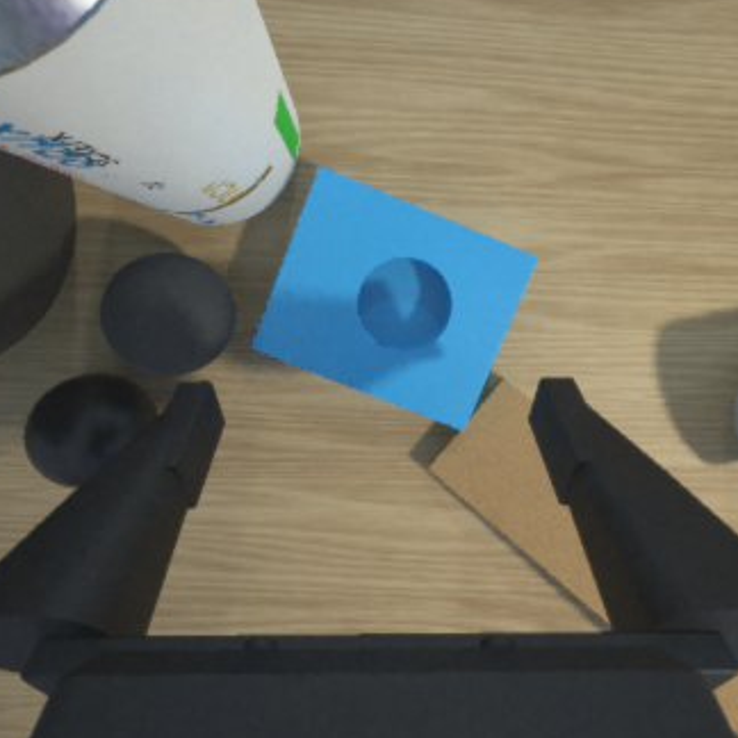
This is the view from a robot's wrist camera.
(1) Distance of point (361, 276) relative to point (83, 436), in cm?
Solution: ~10.3 cm.
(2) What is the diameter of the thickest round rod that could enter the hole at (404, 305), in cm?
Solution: ~3.4 cm.
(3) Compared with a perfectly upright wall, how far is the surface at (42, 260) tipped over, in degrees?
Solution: ~12 degrees.
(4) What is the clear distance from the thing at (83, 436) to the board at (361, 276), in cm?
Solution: ~4.2 cm.
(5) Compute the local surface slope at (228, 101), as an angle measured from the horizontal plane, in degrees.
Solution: ~90 degrees.
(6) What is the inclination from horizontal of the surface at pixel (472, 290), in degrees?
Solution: ~0 degrees.
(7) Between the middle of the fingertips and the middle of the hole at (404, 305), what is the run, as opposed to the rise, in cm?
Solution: ~2.8 cm.
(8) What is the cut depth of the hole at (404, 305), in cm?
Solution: ~1.2 cm.
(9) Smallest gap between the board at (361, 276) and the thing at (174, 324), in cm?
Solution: ~0.7 cm.
